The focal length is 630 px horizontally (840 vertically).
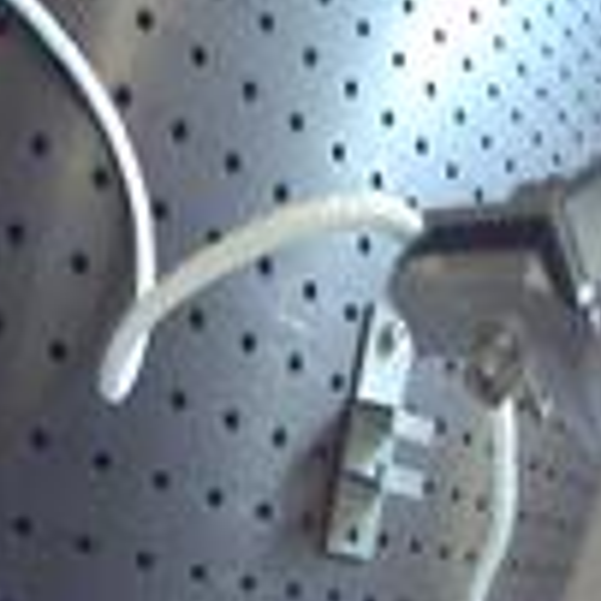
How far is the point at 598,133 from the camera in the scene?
1.390 ft

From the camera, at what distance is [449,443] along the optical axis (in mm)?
326

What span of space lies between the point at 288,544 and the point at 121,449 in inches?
3.33

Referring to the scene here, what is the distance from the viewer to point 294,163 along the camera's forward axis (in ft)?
0.862

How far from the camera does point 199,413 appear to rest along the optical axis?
0.240m

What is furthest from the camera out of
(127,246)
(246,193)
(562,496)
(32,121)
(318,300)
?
(562,496)

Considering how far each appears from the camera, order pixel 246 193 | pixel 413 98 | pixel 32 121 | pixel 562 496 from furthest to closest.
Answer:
1. pixel 562 496
2. pixel 413 98
3. pixel 246 193
4. pixel 32 121

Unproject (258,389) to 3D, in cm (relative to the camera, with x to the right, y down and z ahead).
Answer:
(-1.7, 2.7, 25.5)

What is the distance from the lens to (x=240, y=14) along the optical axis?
24.5 centimetres

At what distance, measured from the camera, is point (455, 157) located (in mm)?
324

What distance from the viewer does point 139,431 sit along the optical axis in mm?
225

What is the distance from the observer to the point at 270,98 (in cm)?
25.5

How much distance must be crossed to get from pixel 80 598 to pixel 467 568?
0.220 metres

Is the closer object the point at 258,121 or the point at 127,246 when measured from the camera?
the point at 127,246

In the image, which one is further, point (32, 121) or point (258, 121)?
point (258, 121)

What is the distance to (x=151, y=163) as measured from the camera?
0.225m

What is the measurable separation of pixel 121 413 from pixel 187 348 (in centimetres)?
3.2

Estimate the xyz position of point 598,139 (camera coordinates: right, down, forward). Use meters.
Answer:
(0.221, -0.088, 0.423)

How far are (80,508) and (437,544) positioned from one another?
0.194m

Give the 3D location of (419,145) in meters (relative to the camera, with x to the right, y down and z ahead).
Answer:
(0.061, -0.060, 0.315)

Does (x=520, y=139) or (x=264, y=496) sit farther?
(x=520, y=139)

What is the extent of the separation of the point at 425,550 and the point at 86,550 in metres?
0.178

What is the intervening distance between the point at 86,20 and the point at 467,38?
21.3 cm
